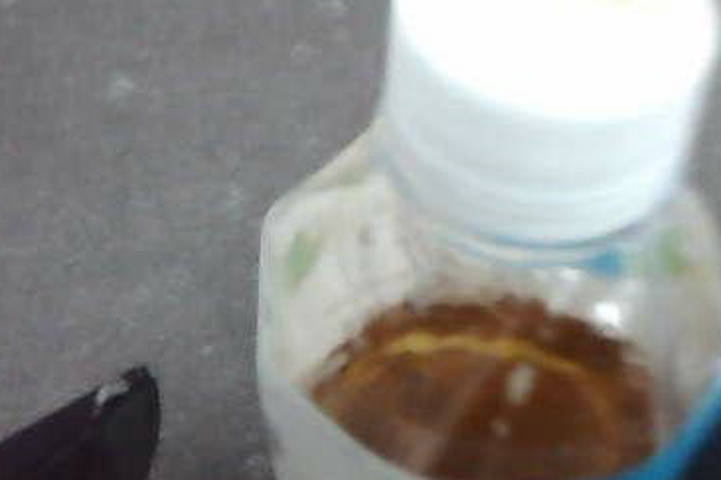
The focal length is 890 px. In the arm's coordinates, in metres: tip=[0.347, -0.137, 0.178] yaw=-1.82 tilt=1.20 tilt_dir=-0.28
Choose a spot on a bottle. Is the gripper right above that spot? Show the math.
Bottle: pixel (500, 352)
Going straight down, the gripper lands at: (502, 388)
Gap right in the picture ≈ 0.000 m
Gap up in the picture ≈ 0.002 m
Picture right, in the arm's axes = (cos(yaw), sin(yaw)) = (cos(-1.82), sin(-1.82)) = (-0.247, -0.969)
Picture up, in the arm's axes = (-sin(yaw), cos(yaw)) = (0.969, -0.247)
Move = gap right × picture right + gap up × picture up = 0.000 × (-0.247, -0.969) + 0.002 × (0.969, -0.247) = (0.002, 0.000) m
Goal = tip + move = (0.347, -0.137) + (0.002, 0.000) = (0.349, -0.137) m
Length of the move = √(0.002² + 0.000²) = 0.002 m
Lined up (within 0.02 m)? 0.002 < 0.02, so yes
